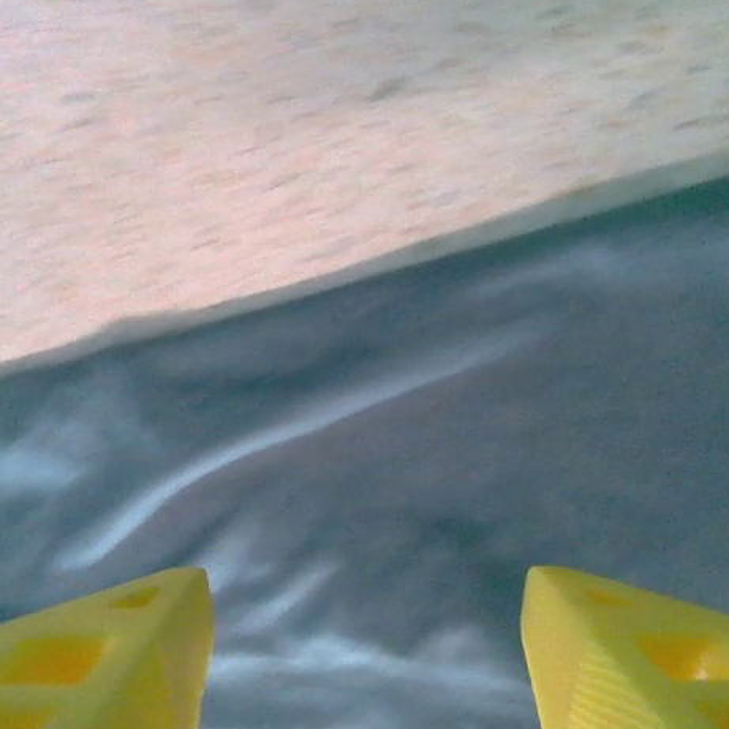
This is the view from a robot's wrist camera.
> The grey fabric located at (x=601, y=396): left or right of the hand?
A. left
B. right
B. right
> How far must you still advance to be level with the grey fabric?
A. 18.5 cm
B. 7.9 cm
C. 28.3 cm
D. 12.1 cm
B. 7.9 cm
